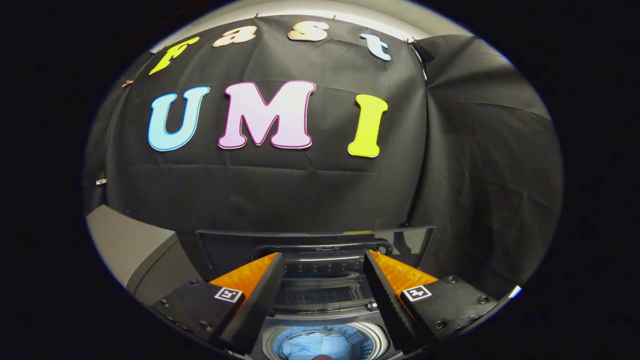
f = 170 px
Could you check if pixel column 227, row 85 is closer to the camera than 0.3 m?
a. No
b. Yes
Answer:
a
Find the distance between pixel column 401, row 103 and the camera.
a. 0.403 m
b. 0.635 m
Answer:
b
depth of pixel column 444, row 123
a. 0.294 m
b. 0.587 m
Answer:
b
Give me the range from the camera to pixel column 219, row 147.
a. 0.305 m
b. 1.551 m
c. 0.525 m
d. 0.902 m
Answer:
c
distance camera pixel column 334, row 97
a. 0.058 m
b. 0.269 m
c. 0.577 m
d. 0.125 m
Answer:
c
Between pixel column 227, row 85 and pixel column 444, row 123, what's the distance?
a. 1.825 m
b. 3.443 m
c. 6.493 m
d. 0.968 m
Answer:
d
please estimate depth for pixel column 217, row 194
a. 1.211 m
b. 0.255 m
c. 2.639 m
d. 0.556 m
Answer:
d
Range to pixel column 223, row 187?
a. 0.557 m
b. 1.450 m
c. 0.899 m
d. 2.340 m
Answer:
a
